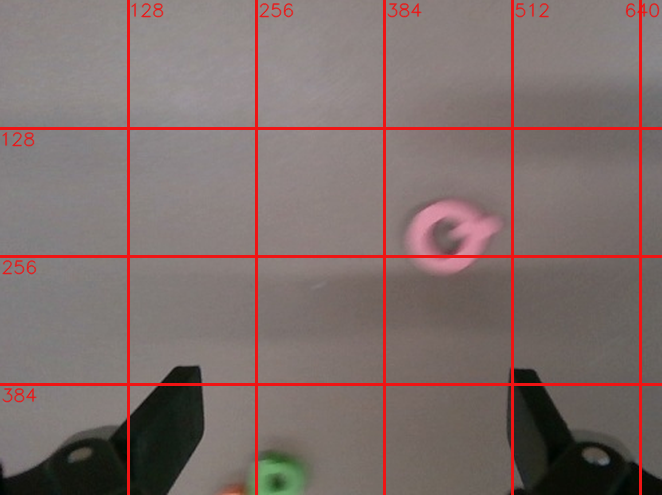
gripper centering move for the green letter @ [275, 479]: 50 millimeters to the left; 96 millimeters down
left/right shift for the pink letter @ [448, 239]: 38 millimeters to the right
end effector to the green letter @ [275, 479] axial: 103 millimeters
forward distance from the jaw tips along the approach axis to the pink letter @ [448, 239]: 81 millimeters
